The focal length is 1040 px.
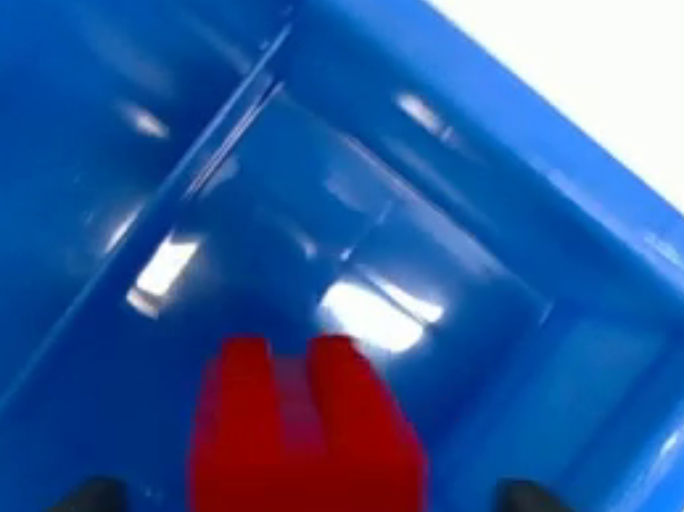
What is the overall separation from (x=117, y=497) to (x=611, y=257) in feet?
0.27

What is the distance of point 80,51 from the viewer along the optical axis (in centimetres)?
22.0

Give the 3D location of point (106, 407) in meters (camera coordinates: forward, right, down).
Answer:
(0.222, -0.051, 0.033)

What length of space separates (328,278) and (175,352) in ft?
0.12

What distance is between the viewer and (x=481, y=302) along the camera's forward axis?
0.23 m

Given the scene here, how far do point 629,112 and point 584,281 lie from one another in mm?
67

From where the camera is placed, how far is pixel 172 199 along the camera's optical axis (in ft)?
0.73

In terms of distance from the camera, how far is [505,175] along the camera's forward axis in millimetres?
159

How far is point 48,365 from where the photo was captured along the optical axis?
0.724 ft

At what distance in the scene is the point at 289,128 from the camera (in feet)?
0.74

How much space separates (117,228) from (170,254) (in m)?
0.01

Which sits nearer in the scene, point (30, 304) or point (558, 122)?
point (558, 122)

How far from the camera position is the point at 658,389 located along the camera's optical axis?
16.3 cm

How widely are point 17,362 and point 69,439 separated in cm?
2.0

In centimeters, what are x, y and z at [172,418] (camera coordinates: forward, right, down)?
(22.4, -3.7, 3.6)

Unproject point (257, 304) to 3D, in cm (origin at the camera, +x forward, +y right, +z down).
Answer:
(22.5, -1.8, 1.1)

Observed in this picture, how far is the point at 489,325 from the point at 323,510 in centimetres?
10.5

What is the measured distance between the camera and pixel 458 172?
0.600 ft

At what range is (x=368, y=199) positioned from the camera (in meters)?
0.23
